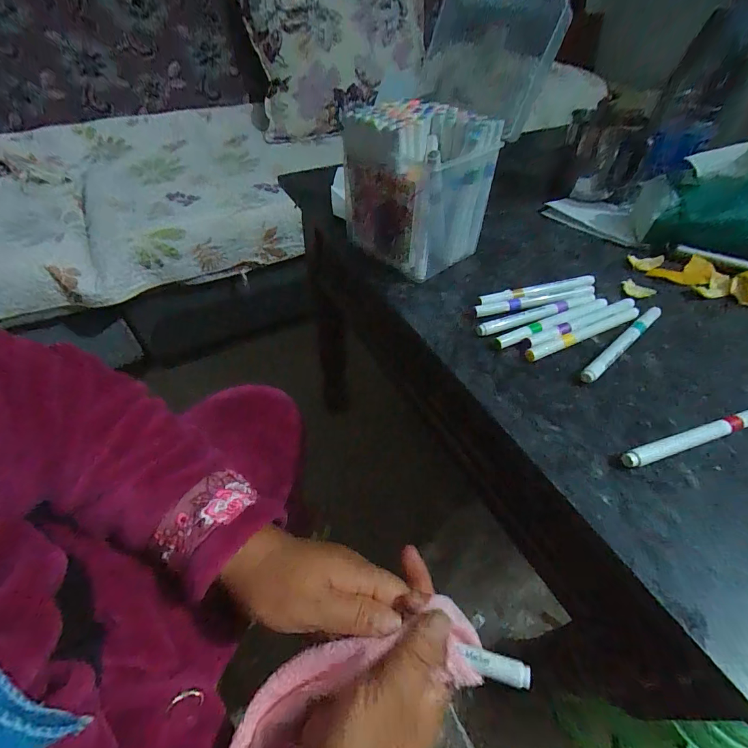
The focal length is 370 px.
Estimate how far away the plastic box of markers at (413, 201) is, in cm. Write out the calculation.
Edges: (420, 100), (420, 282)
Physical size ≈ 20.3 cm
Size in the image = 282 - 100 = 182 px
Distance from the camera = focal length · physical size / size in the image = 370 · 20.3 / 182 = 41.3 cm
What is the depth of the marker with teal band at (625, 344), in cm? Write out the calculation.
Edges: (582, 382), (660, 308)
Physical size ≈ 9.9 cm
Size in the image = √((660 - 582)² + (382 - 308)²) = 108 px
Distance from the camera = focal length · physical size / size in the image = 370 · 9.9 / 108 = 33.9 cm
